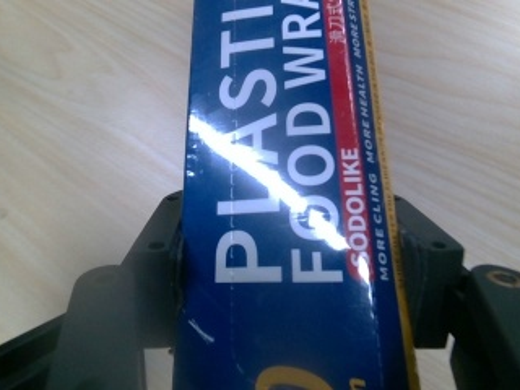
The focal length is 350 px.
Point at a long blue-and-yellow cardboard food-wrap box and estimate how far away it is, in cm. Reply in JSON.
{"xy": [293, 324], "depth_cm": 6.9}
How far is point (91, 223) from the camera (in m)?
0.197
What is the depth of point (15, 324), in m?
0.185
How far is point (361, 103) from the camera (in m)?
0.083
